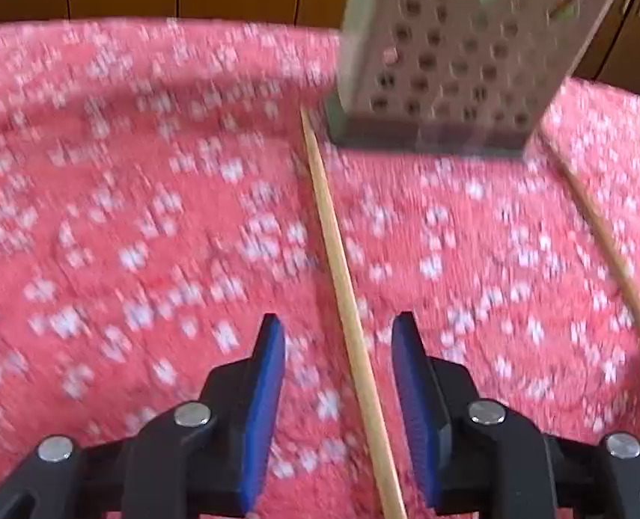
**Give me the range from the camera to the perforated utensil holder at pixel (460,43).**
195 millimeters.

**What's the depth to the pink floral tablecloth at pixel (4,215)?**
177 millimeters.

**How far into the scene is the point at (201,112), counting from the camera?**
239 millimeters.

